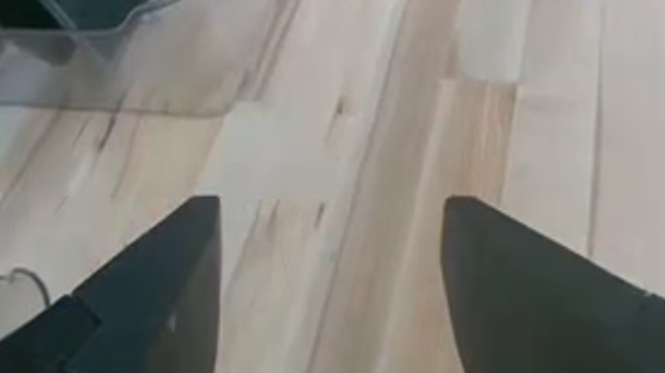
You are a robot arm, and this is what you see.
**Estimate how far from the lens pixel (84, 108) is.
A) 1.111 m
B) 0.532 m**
B) 0.532 m

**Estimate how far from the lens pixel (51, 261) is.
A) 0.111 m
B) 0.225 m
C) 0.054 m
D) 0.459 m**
D) 0.459 m

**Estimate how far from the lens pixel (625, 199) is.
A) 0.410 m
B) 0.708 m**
A) 0.410 m

